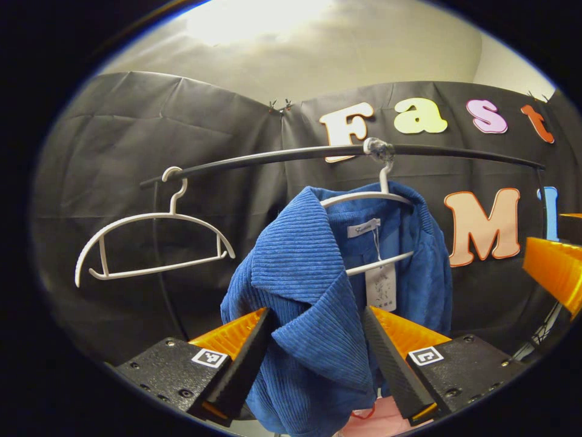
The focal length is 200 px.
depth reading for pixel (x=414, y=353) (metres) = 0.051
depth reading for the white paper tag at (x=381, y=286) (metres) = 0.244
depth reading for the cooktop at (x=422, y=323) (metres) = Not visible
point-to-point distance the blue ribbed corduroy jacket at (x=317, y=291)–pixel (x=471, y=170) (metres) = 0.796
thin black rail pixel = (x=293, y=156)
